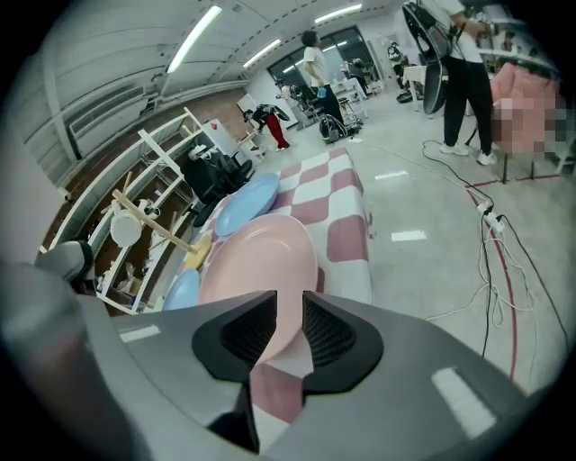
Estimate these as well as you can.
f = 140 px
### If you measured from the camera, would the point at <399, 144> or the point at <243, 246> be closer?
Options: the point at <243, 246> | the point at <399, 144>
the point at <243, 246>

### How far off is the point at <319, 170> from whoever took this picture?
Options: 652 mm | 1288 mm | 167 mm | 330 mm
330 mm

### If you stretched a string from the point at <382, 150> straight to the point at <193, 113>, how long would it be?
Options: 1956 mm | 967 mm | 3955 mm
3955 mm

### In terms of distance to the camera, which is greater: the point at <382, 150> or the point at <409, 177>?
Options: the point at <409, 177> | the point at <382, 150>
the point at <382, 150>

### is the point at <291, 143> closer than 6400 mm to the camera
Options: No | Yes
Yes

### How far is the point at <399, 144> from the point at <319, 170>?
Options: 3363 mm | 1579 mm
1579 mm

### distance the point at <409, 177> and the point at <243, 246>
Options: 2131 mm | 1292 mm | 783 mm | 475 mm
1292 mm

